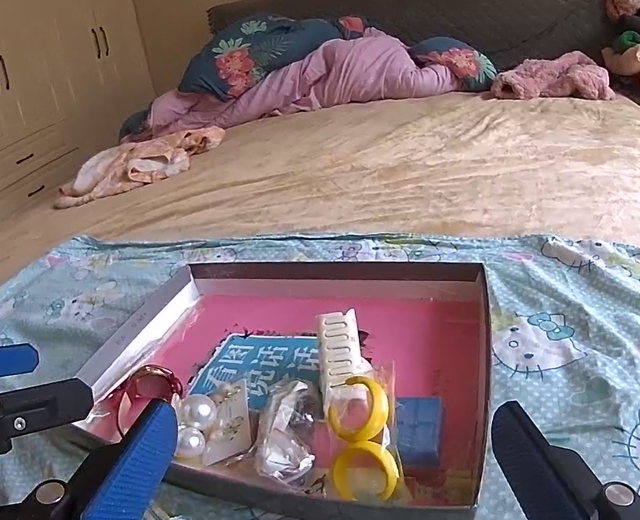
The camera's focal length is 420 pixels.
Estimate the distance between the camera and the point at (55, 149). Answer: 209.8 centimetres
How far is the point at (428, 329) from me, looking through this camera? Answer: 32.9 centimetres
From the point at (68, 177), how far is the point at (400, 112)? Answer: 204.7 centimetres
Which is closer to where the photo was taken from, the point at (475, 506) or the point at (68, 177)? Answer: the point at (475, 506)
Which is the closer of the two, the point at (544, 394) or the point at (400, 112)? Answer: the point at (544, 394)
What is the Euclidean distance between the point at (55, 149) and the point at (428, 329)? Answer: 253.9 centimetres
